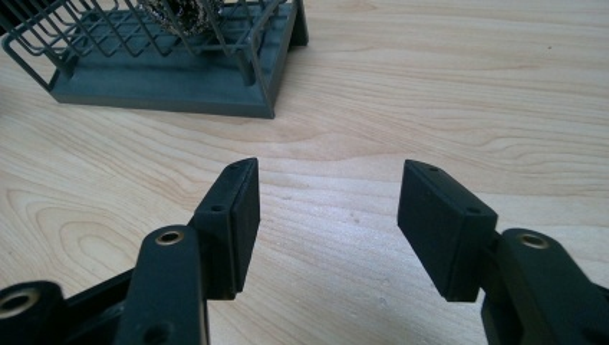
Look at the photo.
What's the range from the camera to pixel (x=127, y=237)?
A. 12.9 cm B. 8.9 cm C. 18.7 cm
C. 18.7 cm
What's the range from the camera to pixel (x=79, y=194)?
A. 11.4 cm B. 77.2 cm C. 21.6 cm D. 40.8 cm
C. 21.6 cm
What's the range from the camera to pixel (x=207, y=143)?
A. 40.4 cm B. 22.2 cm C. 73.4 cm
B. 22.2 cm
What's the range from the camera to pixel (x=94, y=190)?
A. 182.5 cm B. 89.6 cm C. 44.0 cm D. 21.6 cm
D. 21.6 cm
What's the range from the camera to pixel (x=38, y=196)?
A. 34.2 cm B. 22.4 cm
B. 22.4 cm
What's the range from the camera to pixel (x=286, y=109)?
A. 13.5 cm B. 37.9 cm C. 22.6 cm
C. 22.6 cm
